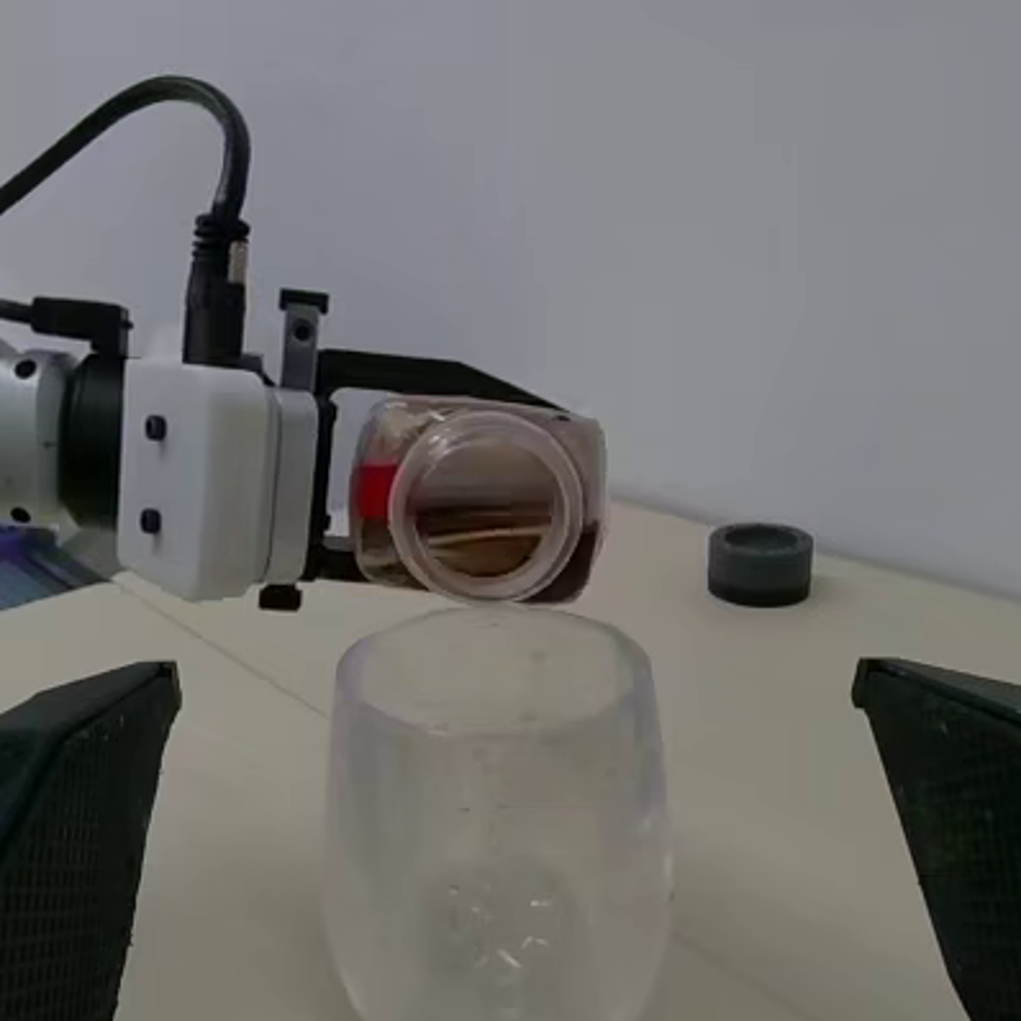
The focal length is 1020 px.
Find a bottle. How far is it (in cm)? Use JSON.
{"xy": [475, 496], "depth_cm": 21.8}
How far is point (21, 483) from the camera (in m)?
0.251
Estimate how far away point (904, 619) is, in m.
0.604
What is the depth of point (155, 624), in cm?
67.3
